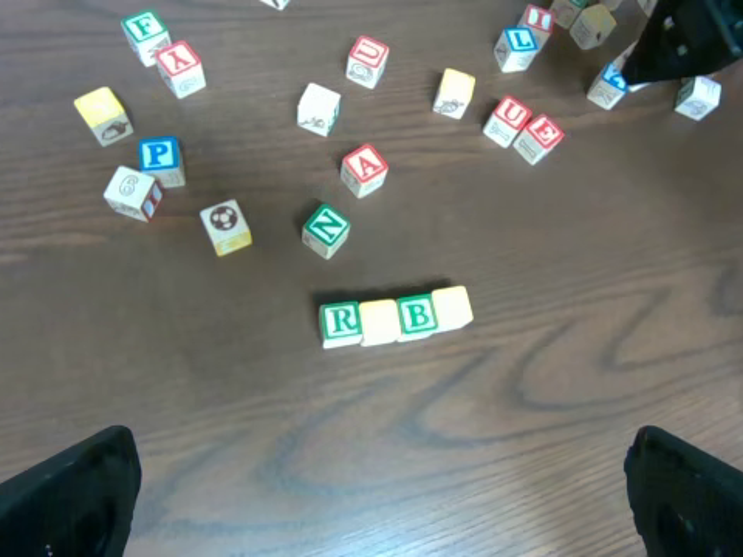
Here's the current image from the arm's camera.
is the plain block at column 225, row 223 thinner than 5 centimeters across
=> yes
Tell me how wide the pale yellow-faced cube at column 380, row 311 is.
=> about 3.1 centimeters
